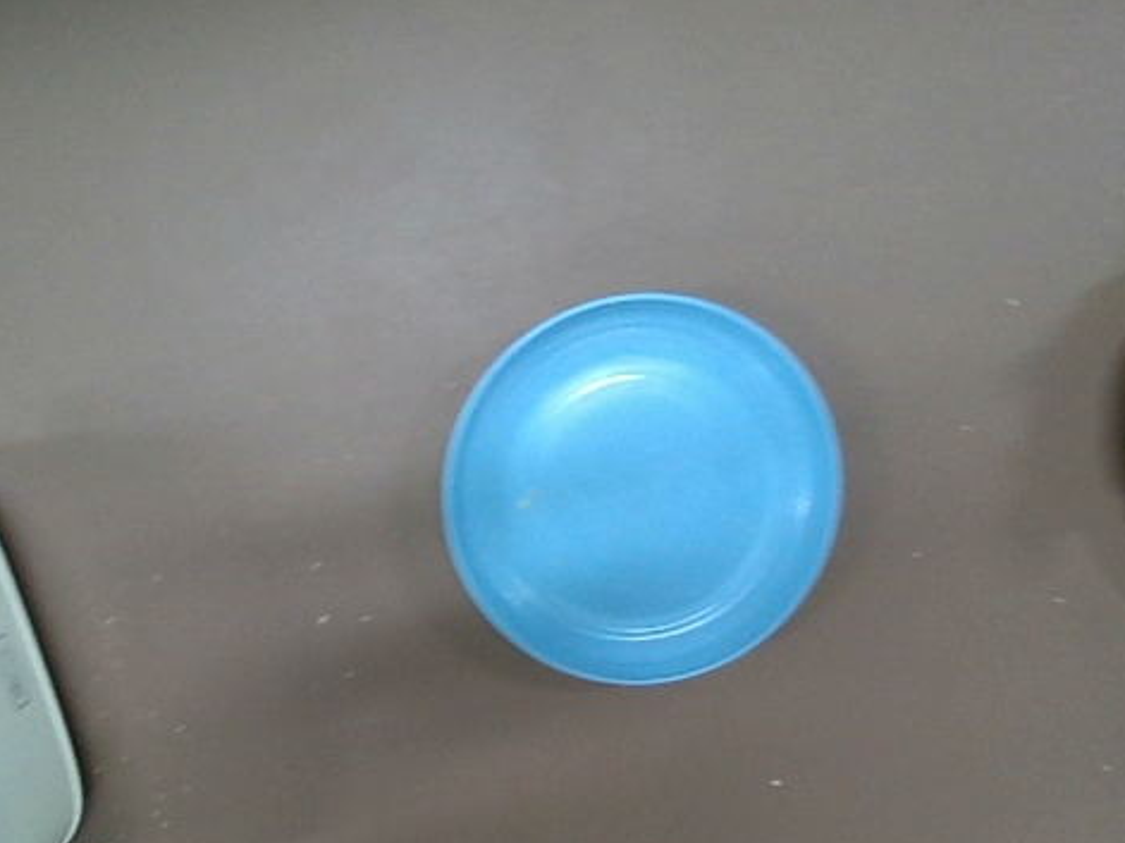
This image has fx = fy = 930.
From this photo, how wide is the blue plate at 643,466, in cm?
roughly 20.0 centimetres

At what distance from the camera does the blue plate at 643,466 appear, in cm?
About 47.5 centimetres.

